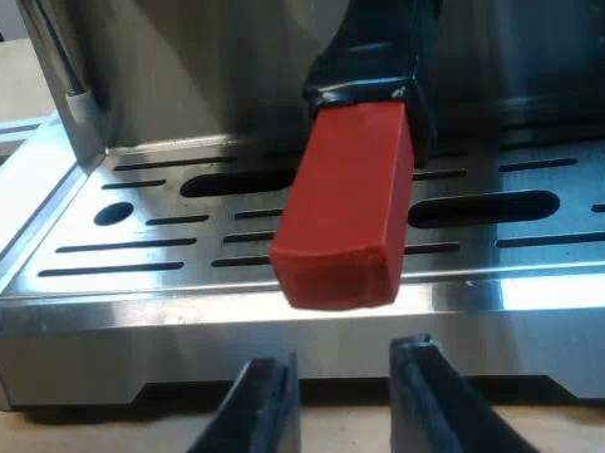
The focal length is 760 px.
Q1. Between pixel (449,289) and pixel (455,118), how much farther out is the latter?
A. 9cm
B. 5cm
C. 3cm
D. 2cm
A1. A. 9cm

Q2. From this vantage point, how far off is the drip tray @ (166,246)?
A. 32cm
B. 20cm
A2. A. 32cm

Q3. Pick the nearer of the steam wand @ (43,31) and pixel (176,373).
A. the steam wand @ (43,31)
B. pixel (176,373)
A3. B. pixel (176,373)

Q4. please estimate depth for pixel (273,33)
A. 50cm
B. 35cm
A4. B. 35cm

